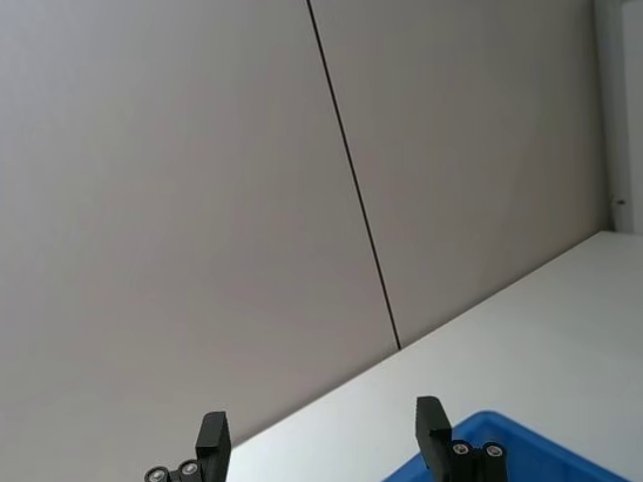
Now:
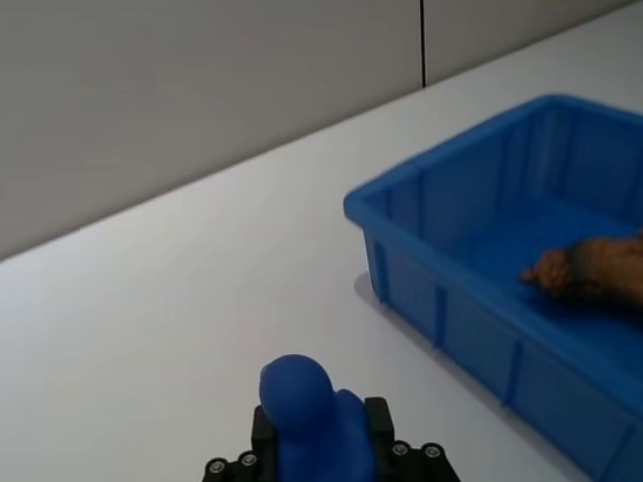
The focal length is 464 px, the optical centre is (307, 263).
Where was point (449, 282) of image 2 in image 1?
out of view
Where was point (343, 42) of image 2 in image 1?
[322, 330]
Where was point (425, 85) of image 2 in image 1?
[400, 347]
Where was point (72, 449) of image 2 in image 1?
out of view
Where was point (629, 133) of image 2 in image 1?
[550, 457]
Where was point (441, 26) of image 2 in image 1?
[407, 299]
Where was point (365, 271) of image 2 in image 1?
out of view
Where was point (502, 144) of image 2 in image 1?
hidden
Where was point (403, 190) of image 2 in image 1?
out of view
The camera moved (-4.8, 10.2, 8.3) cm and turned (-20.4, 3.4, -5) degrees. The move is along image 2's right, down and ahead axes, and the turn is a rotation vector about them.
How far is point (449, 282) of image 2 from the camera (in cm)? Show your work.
In image 1: out of view, so can't triangulate
Depth by eye ≈ 19.0 cm
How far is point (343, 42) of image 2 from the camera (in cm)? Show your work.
In image 1: (322, 330)
Lens distortion: small
Corrected for the turn = (322, 330) rotated by (20.4, -3.4, 5) degrees = (296, 163)
Parallax in y = 163 - 42 = 121 px
Pixels from centre = 163 - 263 = -100 px
Depth = (focal length × move down - pixels from centre × move ahead) / parallax = (464 × 10.2 - (-100) × 8.3) / 121 = (4732.8 - (-830)) / 121 = 5562.8 / 121 = 46.0 cm
